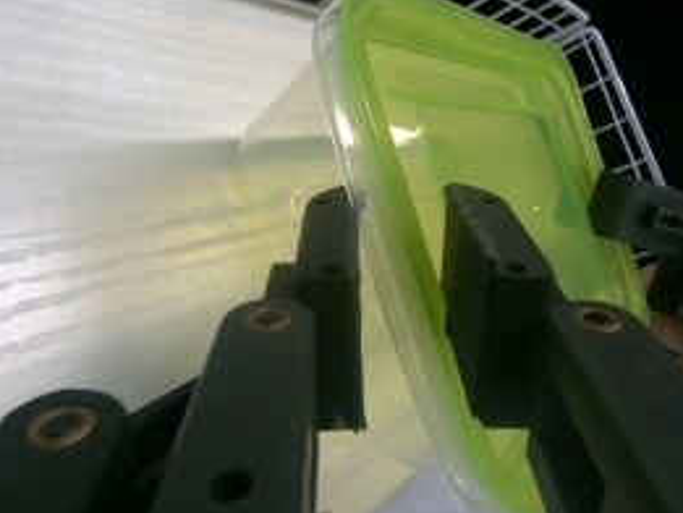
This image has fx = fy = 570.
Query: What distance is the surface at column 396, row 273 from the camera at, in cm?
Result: 10.1
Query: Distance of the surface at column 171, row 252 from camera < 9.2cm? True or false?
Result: false
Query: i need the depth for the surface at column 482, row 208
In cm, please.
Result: 10.0
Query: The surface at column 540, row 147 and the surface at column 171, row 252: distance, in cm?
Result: 12.9
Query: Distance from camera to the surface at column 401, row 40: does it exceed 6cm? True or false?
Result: true
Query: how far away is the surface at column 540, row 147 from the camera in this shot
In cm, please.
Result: 19.3
